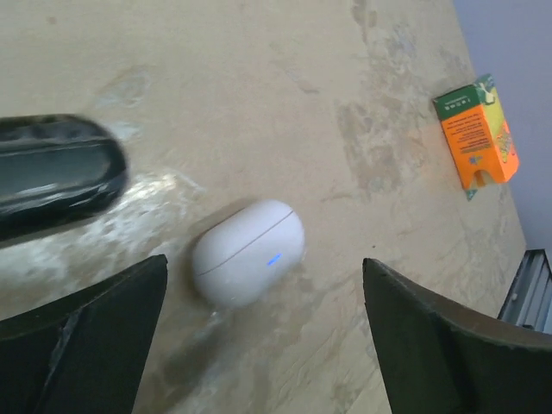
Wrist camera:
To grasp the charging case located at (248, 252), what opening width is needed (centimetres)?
~4.0 centimetres.
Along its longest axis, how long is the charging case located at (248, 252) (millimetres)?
~65 millimetres.
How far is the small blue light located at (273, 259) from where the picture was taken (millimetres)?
~168 millimetres.
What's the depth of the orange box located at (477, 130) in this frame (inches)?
~14.4 inches.
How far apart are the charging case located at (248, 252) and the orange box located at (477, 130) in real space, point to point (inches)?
~13.0 inches.
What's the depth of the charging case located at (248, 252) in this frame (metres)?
~0.159 metres.
